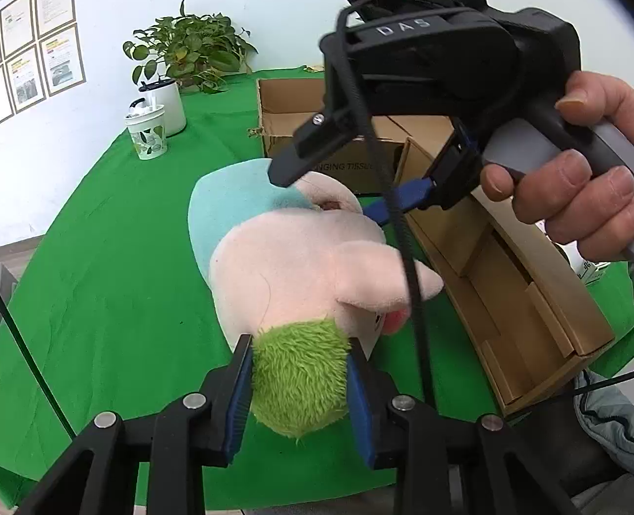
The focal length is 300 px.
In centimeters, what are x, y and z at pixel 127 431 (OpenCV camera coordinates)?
(-5.2, 4.9, 6.2)

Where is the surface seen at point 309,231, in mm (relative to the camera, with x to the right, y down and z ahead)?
(-4, -12, 141)

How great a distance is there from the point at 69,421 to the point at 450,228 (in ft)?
1.060

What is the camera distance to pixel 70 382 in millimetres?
150

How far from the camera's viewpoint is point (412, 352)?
191 millimetres

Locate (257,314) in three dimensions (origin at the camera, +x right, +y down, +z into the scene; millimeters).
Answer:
(-25, 24, 124)

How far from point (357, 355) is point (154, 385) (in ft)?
0.466

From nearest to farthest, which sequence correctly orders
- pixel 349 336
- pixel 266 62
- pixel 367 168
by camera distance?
pixel 349 336
pixel 367 168
pixel 266 62

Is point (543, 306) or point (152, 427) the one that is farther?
point (543, 306)

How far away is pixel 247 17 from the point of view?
0.892m

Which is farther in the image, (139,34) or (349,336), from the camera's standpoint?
(139,34)

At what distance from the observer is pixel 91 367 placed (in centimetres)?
16.4

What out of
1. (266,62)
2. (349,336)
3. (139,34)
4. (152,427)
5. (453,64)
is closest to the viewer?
(152,427)

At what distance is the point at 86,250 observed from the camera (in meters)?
0.251

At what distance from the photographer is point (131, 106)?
1.288 ft

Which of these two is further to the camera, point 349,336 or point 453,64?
point 349,336

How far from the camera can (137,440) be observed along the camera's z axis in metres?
0.059

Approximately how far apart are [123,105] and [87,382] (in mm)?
1301

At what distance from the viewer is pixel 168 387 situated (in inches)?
6.42

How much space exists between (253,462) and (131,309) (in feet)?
0.493

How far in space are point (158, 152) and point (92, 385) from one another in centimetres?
37.4

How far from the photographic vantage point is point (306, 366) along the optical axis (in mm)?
103

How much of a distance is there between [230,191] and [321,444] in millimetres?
153
